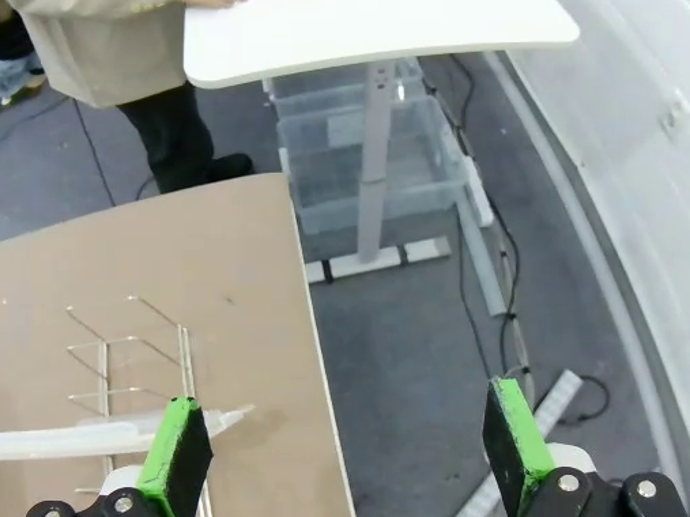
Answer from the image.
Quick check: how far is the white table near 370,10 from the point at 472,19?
0.15 meters
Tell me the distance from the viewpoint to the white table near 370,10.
0.68 meters
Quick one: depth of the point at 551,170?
1.64 meters
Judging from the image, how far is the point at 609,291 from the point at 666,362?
0.29 meters
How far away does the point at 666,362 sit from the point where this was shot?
1.23 meters
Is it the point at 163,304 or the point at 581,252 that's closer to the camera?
the point at 163,304
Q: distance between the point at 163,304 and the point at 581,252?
1.39 meters
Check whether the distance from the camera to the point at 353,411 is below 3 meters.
yep
